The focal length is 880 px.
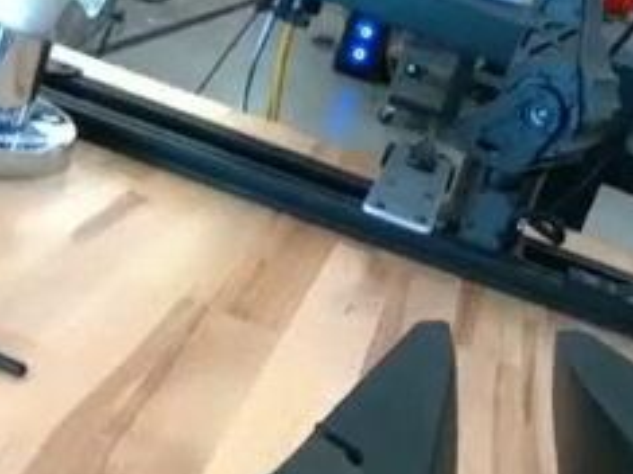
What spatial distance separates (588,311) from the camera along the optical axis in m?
0.58

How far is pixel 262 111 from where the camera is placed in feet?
3.58

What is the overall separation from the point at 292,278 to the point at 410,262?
0.10 meters

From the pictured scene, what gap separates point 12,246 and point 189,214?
0.12 m

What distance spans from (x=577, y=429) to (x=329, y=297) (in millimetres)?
424

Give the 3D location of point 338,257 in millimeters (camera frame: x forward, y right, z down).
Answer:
(563, 16, 13)

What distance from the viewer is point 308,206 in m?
0.60

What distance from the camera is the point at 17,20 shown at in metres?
0.52

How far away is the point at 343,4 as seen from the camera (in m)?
0.92

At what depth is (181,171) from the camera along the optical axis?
61.2 centimetres

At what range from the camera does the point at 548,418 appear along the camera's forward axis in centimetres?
45.8

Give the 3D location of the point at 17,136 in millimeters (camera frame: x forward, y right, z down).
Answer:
(543, -174, -60)

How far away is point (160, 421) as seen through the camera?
37.6 cm

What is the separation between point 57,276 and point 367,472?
1.334ft

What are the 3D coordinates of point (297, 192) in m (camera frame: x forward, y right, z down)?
(0.601, -0.011, -0.030)

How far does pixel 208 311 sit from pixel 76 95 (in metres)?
0.27

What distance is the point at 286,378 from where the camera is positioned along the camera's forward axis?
0.43m

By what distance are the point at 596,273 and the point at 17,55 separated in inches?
16.12
